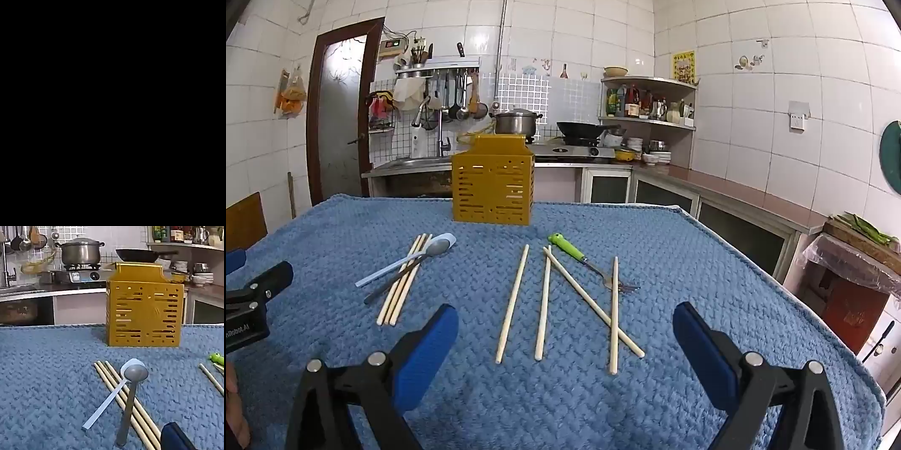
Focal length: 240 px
**From the camera, how far is the grey spoon seen at [132, 397] in inches?**
11.9 inches.

**Which of the two, the yellow slotted utensil holder seen at [145, 315] or the pale blue spoon seen at [105, 405], is further from the camera?**
The yellow slotted utensil holder.

**Depth reading at the pot seen at [80, 253] in inches?**
54.9 inches.

**In the actual world, the yellow slotted utensil holder seen at [145, 315] is how far from the pot seen at [80, 253] in inches?**
41.9 inches.

**Find the depth of point [209, 440]. Give it in inches.**
9.2 inches.

